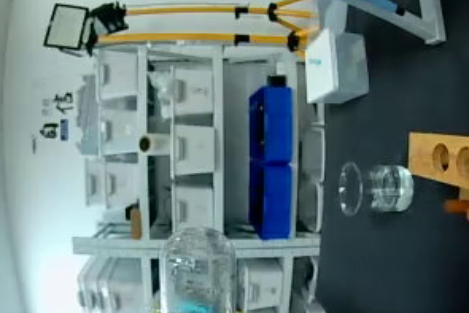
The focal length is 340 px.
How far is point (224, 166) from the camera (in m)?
2.355
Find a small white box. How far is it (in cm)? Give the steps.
Pixel: (259, 272)
Edges: (261, 259), (261, 307)
Apparent size = 307 − 259 = 48 px
Actual size ≈ 29.6 cm
Distance = focal length × actual size ÷ apparent size = 340 × 29.6 ÷ 48 = 209.7 cm
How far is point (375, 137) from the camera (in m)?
0.452
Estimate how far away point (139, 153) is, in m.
1.811
